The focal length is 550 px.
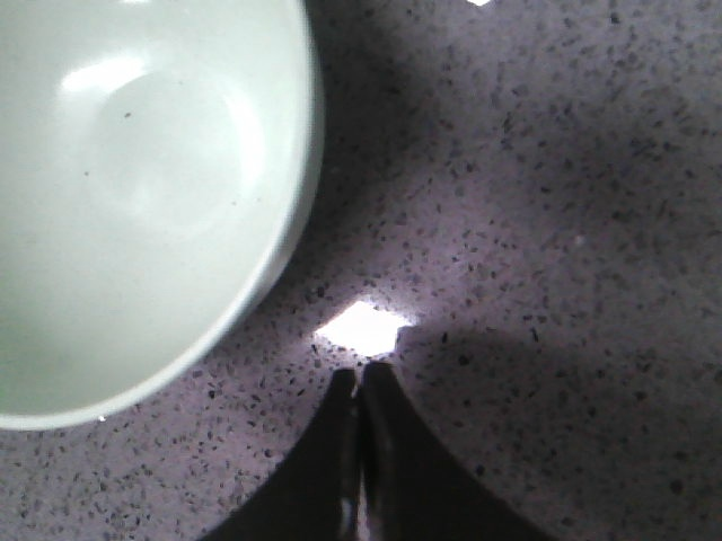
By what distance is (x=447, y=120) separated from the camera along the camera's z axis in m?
0.153

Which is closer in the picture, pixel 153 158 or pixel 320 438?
pixel 320 438

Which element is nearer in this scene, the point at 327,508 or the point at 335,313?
the point at 327,508

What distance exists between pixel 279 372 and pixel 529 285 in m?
0.075

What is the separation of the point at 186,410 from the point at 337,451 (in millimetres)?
103

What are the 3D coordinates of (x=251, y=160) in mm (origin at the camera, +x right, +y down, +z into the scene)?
(-31, -28, 161)

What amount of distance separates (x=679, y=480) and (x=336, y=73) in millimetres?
139

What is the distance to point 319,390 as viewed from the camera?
0.160m

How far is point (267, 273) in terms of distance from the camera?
10.9cm

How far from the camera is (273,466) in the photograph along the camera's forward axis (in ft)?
0.533

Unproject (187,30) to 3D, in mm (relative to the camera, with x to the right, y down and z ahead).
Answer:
(-48, -65, 160)

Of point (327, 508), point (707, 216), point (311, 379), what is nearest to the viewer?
point (327, 508)

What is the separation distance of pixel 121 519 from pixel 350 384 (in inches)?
4.59

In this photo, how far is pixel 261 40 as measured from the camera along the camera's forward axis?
0.144 m

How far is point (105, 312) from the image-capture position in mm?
153

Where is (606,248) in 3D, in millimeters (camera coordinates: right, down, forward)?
(64, -2, 143)

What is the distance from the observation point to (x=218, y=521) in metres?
0.166

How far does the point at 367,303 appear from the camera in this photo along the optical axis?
157mm

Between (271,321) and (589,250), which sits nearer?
(589,250)

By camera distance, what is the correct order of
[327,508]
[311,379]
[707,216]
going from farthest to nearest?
[311,379] → [707,216] → [327,508]

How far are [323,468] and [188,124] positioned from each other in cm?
12.2

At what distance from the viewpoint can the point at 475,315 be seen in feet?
0.491

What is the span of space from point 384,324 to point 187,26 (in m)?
0.101
